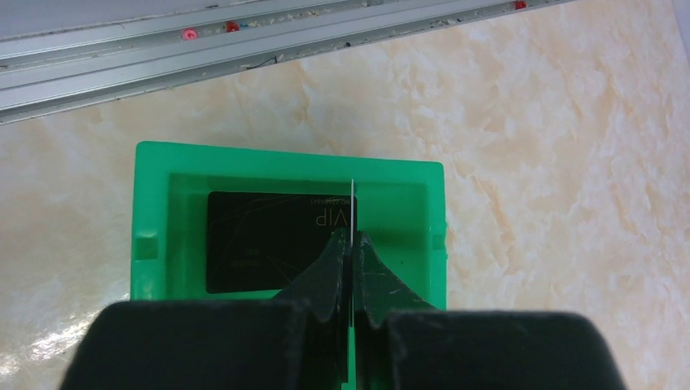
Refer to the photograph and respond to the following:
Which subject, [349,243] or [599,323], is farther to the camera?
[599,323]

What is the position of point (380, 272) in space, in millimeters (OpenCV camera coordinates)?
(10, 21, 97)

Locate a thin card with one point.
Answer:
(352, 212)

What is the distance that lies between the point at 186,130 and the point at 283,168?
8.7 centimetres

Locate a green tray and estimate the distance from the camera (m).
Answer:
(155,203), 0.117 m

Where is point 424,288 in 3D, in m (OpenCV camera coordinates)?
(0.034, 0.040, 0.151)

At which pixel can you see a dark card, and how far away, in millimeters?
(261,244), 155 millimeters

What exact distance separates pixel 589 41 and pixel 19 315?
1.491 feet

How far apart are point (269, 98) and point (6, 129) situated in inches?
4.87

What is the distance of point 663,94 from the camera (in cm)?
36.0

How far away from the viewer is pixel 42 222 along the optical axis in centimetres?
16.6

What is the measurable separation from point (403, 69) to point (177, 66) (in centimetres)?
14.5

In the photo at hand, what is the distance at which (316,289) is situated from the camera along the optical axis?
3.33 inches

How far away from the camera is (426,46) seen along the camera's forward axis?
0.25m

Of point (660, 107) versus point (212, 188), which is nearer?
point (212, 188)

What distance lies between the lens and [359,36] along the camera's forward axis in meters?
0.25

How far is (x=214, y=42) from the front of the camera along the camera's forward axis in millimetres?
224

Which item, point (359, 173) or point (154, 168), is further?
point (359, 173)

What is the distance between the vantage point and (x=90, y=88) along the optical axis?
189 mm

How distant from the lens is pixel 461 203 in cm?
25.5
